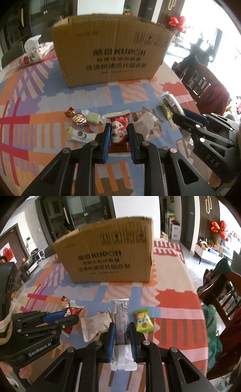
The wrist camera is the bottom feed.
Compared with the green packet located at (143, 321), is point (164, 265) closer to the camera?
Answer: nope
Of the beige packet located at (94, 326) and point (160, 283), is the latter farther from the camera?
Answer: yep
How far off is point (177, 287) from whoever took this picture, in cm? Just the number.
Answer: 20.5
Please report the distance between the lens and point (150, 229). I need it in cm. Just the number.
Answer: 11.6
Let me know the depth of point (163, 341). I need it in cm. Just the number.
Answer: 13.8
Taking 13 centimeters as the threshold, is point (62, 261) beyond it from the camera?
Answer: yep
